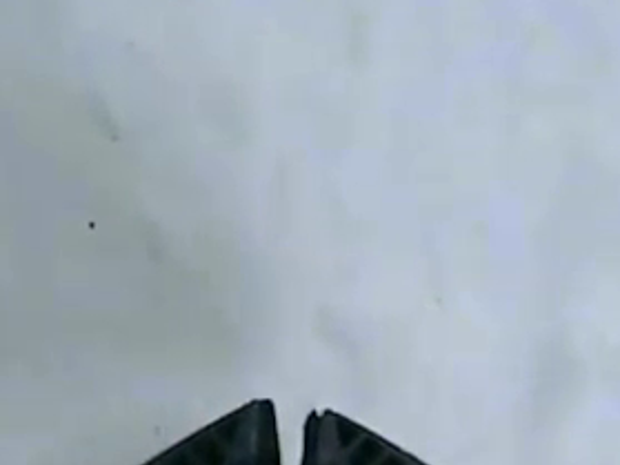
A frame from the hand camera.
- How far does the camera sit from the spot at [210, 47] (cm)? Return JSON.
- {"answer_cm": 13.7}
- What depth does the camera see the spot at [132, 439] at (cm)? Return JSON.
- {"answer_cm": 14.5}
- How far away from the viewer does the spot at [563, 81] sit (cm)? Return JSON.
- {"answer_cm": 13.6}
